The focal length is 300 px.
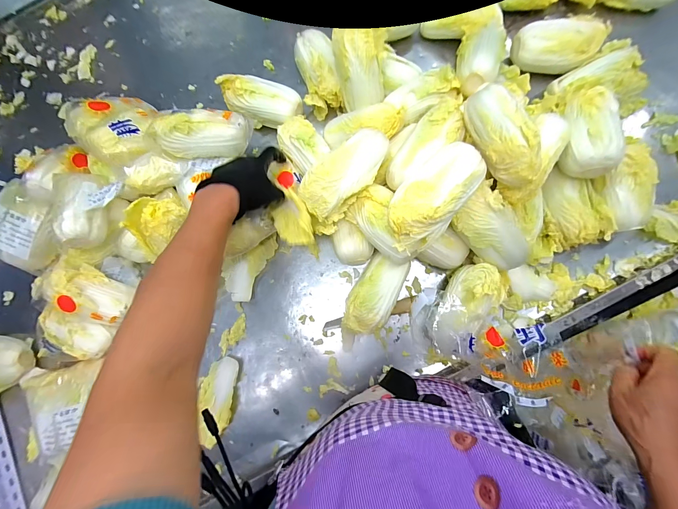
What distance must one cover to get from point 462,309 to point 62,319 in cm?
65.4

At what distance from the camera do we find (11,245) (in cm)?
52.1

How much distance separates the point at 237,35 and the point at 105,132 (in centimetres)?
33.9

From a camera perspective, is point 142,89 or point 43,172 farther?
point 142,89

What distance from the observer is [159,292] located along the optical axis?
0.290 m

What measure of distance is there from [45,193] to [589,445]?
3.548 feet

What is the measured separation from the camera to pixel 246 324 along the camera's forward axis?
21.62 inches

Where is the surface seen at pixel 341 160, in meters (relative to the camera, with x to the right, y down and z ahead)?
(0.003, -0.140, 0.450)

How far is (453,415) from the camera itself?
0.278 m

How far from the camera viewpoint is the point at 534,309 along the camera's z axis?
0.511 meters

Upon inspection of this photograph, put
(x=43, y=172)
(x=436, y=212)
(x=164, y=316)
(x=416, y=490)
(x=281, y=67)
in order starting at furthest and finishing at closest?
(x=281, y=67) > (x=43, y=172) > (x=436, y=212) > (x=164, y=316) > (x=416, y=490)

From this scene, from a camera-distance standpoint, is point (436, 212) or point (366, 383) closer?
point (436, 212)

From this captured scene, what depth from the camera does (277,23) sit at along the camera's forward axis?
2.036 ft

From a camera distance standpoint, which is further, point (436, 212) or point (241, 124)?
point (241, 124)

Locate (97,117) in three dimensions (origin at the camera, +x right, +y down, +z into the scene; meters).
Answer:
(-0.396, -0.225, 0.494)

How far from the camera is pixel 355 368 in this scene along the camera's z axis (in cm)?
52.0

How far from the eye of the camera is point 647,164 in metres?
0.453

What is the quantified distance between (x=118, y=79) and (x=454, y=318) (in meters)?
0.813

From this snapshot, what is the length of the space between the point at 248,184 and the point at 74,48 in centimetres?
59.9

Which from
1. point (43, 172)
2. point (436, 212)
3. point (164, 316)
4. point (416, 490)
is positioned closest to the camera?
point (416, 490)

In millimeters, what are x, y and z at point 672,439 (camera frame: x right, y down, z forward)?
(347, 192, 312)

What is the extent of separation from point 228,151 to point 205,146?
37 mm

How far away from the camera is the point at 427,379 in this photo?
1.514ft
